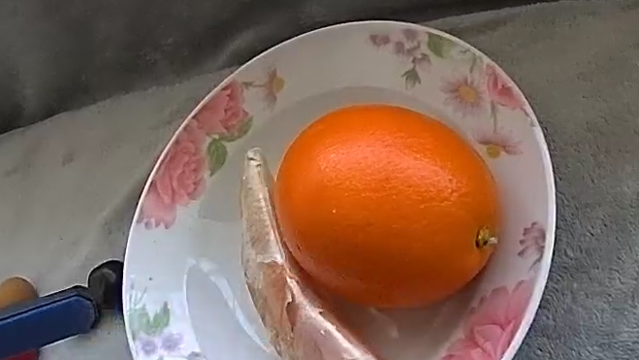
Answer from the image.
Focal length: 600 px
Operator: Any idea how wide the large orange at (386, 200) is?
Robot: about 7.1 centimetres
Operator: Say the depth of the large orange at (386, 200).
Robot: about 16.8 centimetres
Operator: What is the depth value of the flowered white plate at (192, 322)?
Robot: about 24.2 centimetres
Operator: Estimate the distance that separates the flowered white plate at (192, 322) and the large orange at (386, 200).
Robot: about 11.4 centimetres
